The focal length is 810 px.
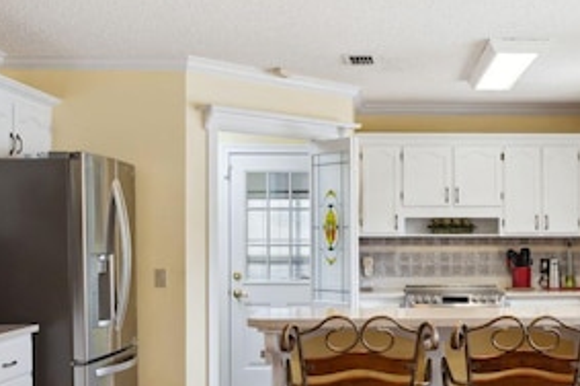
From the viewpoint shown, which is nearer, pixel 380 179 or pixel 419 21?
pixel 419 21

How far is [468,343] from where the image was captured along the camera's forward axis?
2.76 metres

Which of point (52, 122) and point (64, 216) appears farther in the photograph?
point (52, 122)

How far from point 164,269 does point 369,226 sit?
1948mm

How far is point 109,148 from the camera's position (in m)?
5.38

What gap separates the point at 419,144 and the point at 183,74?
212 centimetres

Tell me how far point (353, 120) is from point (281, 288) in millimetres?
1598

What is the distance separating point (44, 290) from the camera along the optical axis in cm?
445

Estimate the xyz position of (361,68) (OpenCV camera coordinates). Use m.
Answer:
(0.48, -0.82, 5.40)

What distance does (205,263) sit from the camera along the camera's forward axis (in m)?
5.35

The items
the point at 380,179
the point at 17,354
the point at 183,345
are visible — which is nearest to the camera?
the point at 17,354

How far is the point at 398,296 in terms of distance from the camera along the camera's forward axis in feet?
21.3

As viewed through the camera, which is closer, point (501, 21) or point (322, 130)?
point (501, 21)

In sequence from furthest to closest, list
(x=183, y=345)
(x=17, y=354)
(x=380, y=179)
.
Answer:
(x=380, y=179) > (x=183, y=345) > (x=17, y=354)

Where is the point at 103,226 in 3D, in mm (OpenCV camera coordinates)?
(-1002, 195, 4685)

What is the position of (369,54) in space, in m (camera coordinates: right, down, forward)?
(0.50, -0.85, 5.02)

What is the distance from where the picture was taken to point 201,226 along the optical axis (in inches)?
210

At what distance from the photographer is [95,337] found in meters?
4.52

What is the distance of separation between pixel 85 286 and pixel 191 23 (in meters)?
1.49

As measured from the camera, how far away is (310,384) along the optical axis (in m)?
2.65

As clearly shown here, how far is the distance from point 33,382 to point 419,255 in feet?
11.4

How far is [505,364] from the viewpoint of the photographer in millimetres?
2605

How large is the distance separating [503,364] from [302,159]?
4.42m
